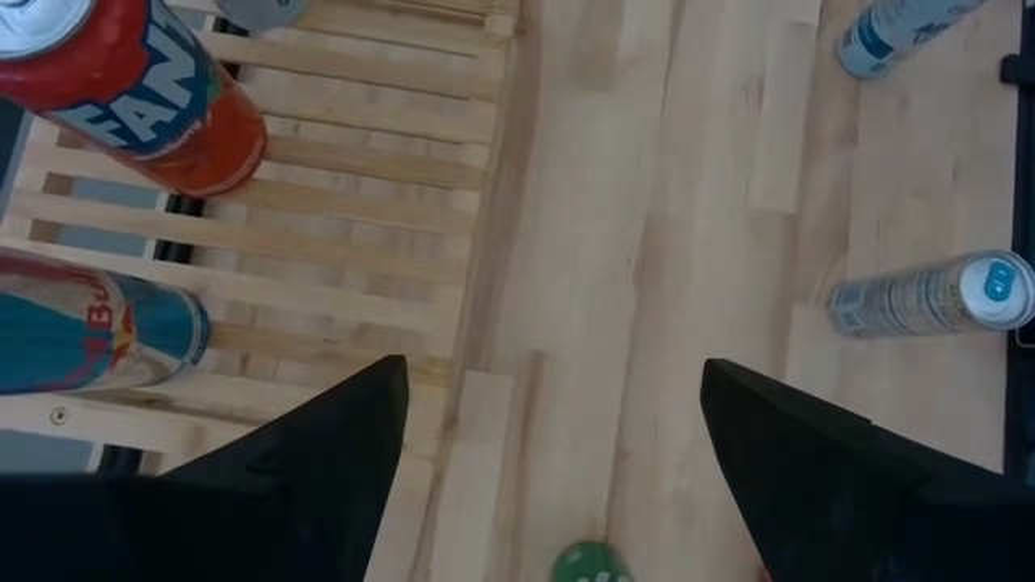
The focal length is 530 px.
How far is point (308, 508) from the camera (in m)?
0.063
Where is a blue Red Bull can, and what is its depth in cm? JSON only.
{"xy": [105, 330], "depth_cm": 19.9}
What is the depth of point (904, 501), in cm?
6.0
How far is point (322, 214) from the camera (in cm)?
28.5
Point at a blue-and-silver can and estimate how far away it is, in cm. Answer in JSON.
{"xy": [967, 293], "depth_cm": 32.8}
